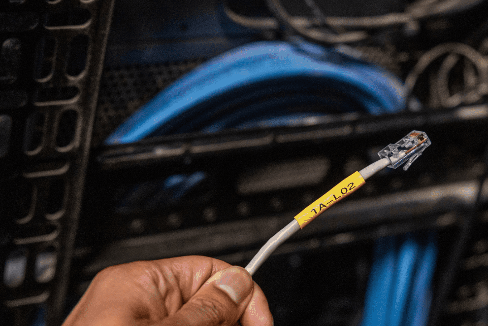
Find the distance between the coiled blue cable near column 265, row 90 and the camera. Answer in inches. Around 24.5 inches.
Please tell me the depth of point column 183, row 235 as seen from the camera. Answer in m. The camera is 0.621 meters from point column 183, row 235.
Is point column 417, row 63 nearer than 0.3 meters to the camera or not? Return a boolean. False
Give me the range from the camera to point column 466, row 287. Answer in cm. 80.9 centimeters.
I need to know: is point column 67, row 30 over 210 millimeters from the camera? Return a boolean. True
